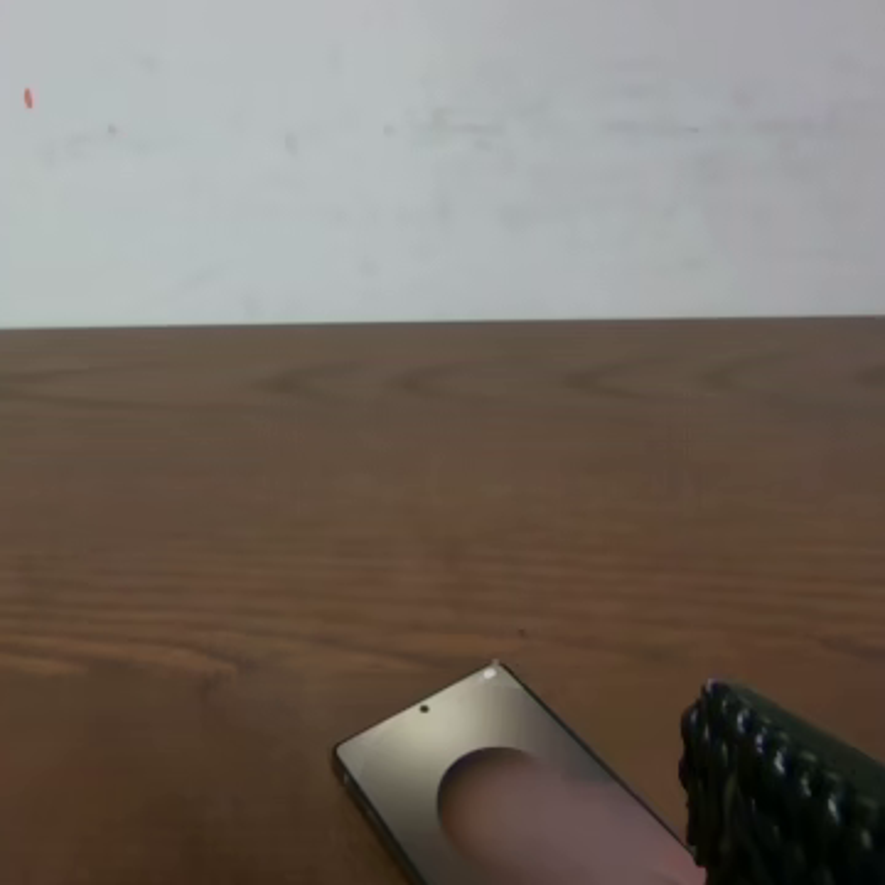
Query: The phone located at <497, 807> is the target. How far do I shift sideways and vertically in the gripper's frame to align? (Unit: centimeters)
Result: 5.5 centimeters to the right, then 14.8 centimeters down
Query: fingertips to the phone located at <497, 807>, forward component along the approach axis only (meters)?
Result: approximately 0.110 meters
